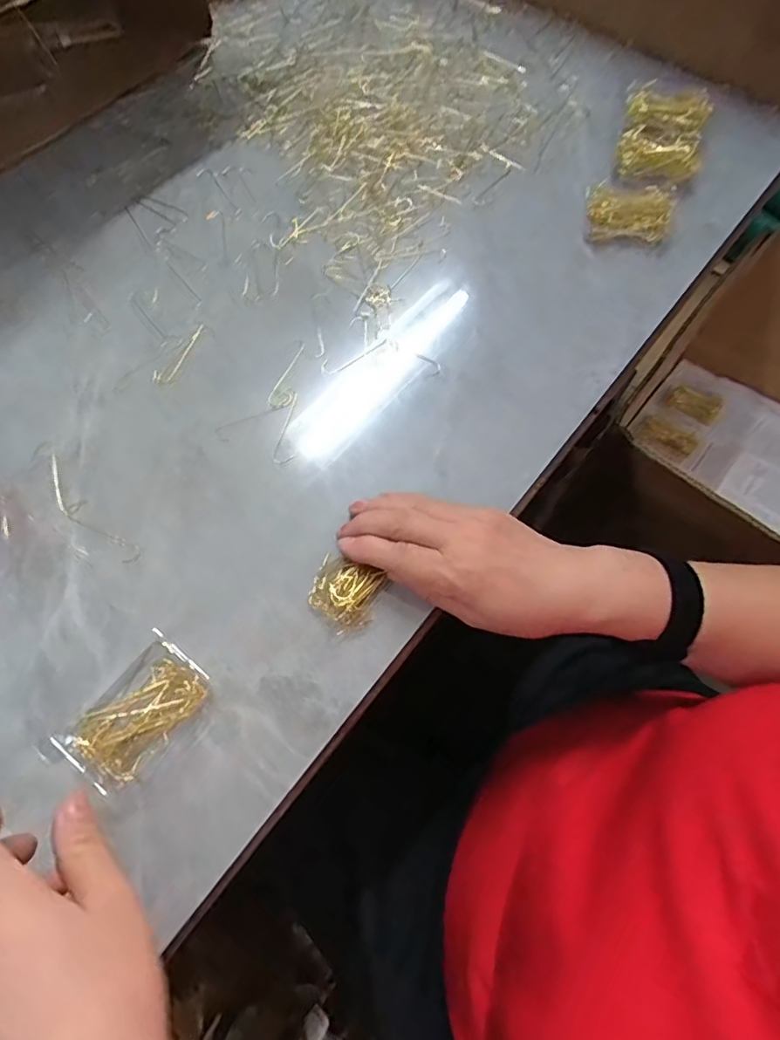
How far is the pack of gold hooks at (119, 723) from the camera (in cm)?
31.9
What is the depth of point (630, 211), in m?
0.461
